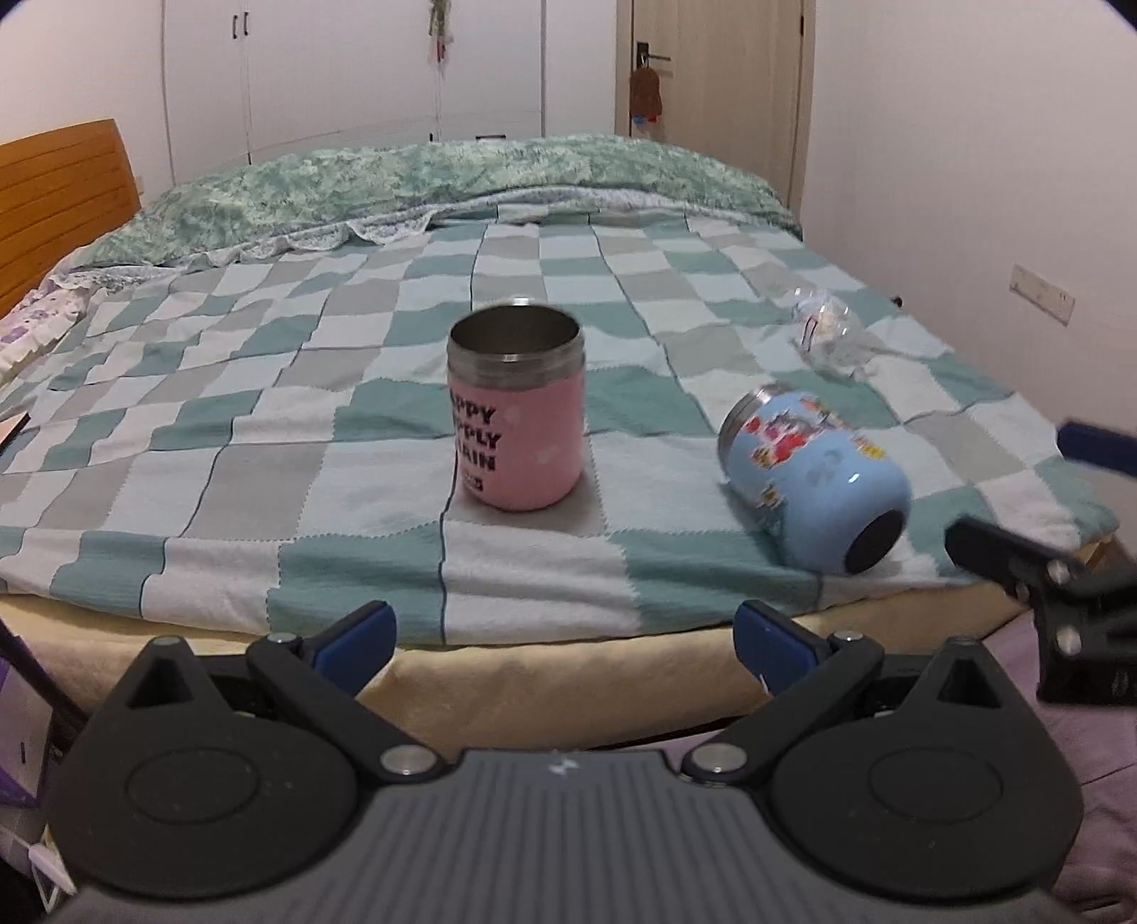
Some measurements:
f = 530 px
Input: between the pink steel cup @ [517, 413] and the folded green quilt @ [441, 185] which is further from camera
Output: folded green quilt
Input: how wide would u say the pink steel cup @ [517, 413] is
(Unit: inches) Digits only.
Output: 3.0
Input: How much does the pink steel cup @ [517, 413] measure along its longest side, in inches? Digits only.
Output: 5.2
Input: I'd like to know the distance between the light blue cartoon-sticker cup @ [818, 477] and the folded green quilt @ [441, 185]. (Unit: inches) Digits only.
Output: 38.7
